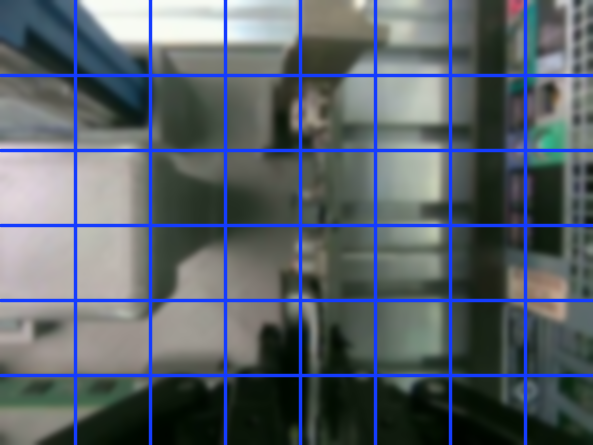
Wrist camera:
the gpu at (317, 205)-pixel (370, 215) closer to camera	The gpu at (317, 205)
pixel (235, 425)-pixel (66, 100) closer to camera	Pixel (235, 425)
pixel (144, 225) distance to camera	64 mm
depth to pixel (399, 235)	215 mm
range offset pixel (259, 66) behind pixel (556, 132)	38 mm
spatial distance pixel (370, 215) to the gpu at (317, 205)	84 mm
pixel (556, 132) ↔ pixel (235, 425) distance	160 mm
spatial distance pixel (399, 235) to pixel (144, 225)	169 mm
